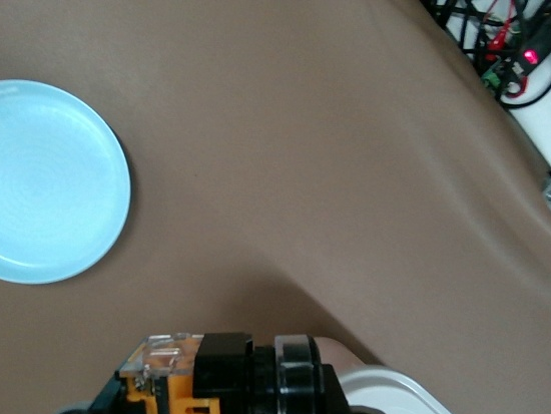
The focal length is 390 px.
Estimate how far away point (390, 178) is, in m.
0.421
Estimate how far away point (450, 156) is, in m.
0.425
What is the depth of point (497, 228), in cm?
44.4
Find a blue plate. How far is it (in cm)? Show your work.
Pixel: (24, 181)
Edges: (29, 81), (29, 283)
Span in pixels = 283 − 81 = 202 px
Physical span ≈ 18.7 cm
Distance = focal length × physical span / span in pixels = 390 × 18.7 / 202 = 36.1 cm
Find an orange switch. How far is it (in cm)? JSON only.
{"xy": [186, 392], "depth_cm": 12.3}
